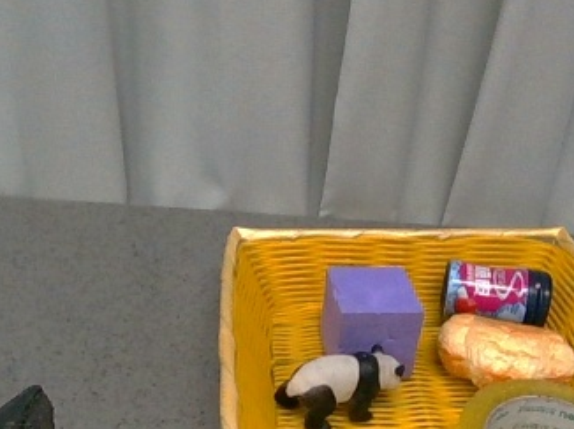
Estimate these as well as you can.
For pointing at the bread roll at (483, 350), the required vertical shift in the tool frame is down.
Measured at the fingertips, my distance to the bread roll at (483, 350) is 15.6 in.
